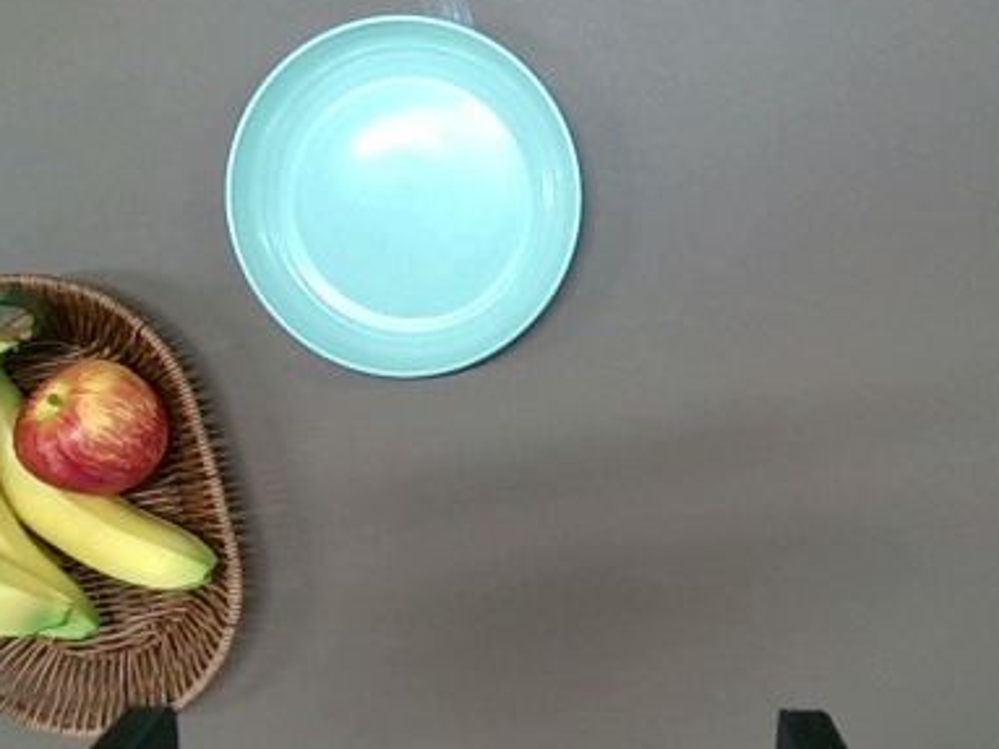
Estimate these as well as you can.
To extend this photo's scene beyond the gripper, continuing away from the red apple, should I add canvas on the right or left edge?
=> Right
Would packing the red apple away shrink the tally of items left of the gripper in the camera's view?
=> Yes
